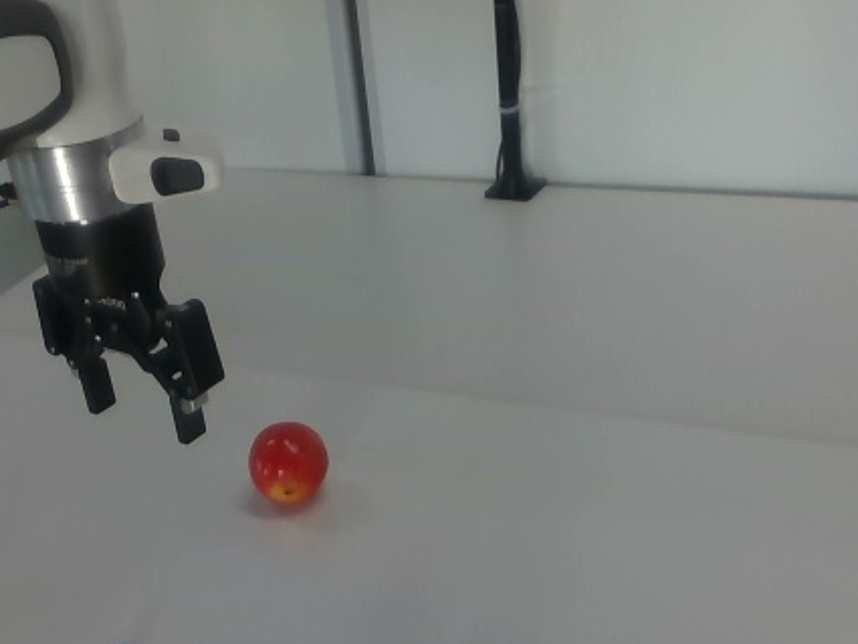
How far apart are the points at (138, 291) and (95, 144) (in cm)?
10.2
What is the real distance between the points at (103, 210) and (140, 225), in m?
0.033
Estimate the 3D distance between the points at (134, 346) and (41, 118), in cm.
17.6
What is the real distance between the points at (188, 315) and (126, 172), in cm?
9.9
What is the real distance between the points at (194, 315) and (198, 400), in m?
0.067
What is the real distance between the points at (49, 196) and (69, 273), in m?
0.055
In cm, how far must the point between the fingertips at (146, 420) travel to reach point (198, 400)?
6.3
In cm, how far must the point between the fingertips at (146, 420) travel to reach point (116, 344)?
6.9
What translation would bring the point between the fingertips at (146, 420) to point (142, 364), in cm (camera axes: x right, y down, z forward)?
0.7, -3.6, -6.2
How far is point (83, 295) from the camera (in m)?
0.781
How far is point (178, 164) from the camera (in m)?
0.748
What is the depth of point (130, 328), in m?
0.808
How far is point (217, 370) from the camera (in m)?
0.809
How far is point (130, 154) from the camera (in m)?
0.737
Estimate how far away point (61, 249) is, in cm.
76.8
